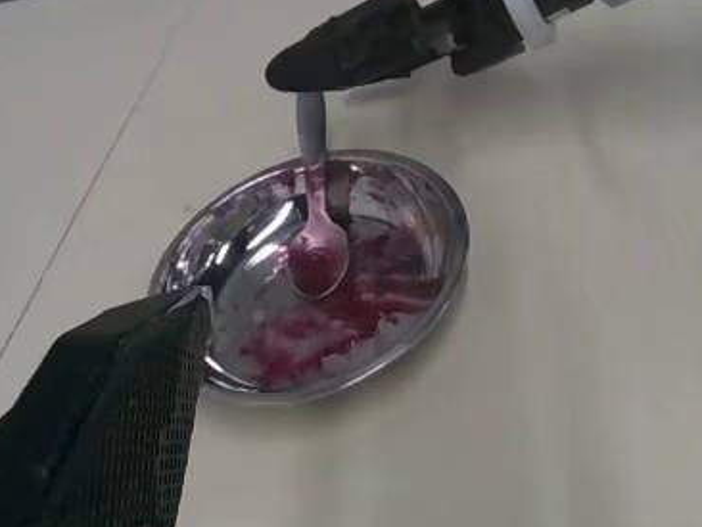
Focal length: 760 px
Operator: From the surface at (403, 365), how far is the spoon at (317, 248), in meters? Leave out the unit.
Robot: 0.072
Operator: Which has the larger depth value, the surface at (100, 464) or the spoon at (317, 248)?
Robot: spoon at (317, 248)
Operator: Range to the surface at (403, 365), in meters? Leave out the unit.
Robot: 0.297
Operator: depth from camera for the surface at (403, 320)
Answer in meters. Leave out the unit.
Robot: 0.302
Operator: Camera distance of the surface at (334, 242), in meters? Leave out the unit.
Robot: 0.340
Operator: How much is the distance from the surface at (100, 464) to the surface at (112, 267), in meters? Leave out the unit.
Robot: 0.340
